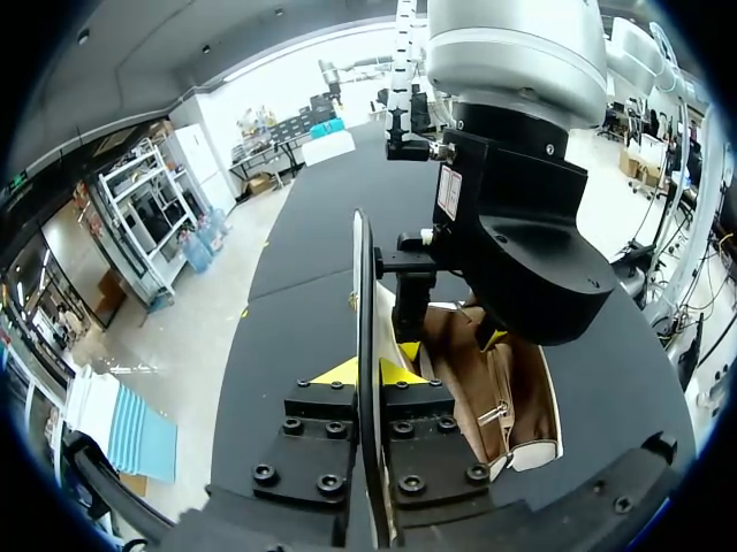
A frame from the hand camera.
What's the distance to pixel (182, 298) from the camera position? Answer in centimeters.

232.7 cm

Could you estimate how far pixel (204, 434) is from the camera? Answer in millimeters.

1017 mm

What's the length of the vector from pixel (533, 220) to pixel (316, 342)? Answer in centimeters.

34.5 cm

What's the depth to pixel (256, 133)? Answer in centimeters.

415.6 cm

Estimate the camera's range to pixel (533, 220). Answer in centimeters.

9.8 cm

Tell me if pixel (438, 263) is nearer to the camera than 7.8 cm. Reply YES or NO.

NO

